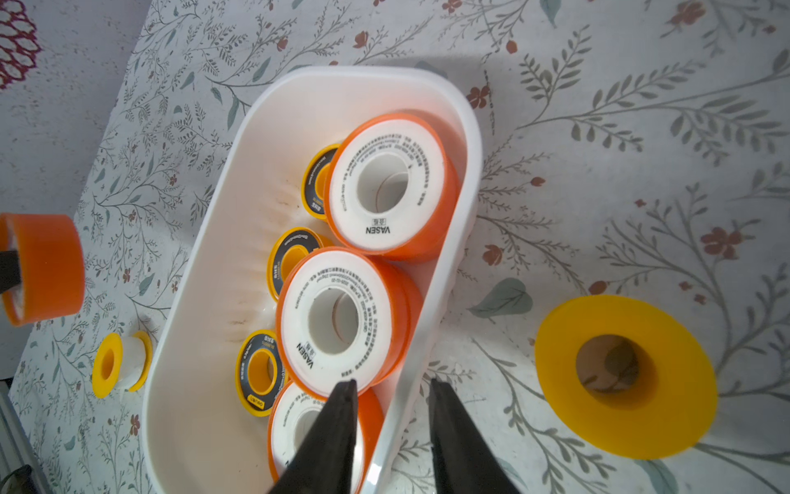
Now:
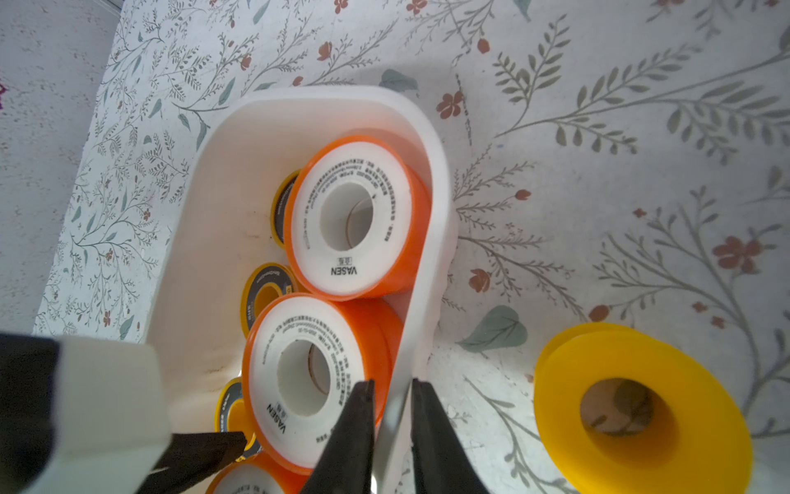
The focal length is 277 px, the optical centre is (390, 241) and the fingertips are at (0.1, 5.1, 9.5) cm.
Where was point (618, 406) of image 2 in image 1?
[608, 367]
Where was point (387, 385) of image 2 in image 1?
[407, 338]
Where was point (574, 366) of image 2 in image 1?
[573, 324]
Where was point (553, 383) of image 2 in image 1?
[554, 337]
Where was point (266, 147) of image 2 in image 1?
[306, 120]
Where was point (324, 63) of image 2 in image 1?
[359, 51]
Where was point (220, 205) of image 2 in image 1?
[260, 169]
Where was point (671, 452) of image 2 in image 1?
[652, 398]
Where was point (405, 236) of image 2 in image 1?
[436, 203]
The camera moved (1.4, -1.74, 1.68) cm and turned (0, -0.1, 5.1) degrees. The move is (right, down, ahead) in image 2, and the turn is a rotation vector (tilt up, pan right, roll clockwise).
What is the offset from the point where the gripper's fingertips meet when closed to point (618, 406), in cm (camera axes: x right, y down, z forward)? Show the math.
Match in image 1: (608, 367)
Lens distortion: small
With the camera's turn undone = (608, 367) rotated by (0, 0.1, -5.1) degrees = (619, 347)
Disparity in y = 347 - 406 = -59 px
Pixels from centre = 347 - 241 = 106 px
Depth = (focal length · move down - pixels from centre · move ahead) / disparity = (277 · (-1.74) - 106 · 1.68) / (-59) = (-481.98 - 178.08) / (-59) = -660.06 / (-59) = 11.2 cm
Right of the camera ≈ 9.2 cm
Down from the camera ≈ 6.2 cm
From the fingertips = (right, down, depth) - fingertips = (9.2, 6.2, 11.2) - (0.1, 5.1, 9.5) = (9.1, 1.1, 1.7) cm
If I closed now, would that point be between the fingertips? no
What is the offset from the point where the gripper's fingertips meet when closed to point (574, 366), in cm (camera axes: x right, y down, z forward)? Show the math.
Match in image 1: (573, 324)
Lens distortion: small
With the camera's turn undone = (573, 324) rotated by (0, 0.1, -5.1) degrees = (580, 307)
Disparity in y = 307 - 366 = -59 px
Pixels from centre = 307 - 241 = 66 px
Depth = (focal length · move down - pixels from centre · move ahead) / disparity = (277 · (-1.74) - 66 · 1.68) / (-59) = (-481.98 - 110.88) / (-59) = -592.86 / (-59) = 10.0 cm
Right of the camera ≈ 6.6 cm
Down from the camera ≈ 4.3 cm
From the fingertips = (right, down, depth) - fingertips = (6.6, 4.3, 10.0) - (0.1, 5.1, 9.5) = (6.5, -0.8, 0.5) cm
If I closed now, would that point be between the fingertips? no
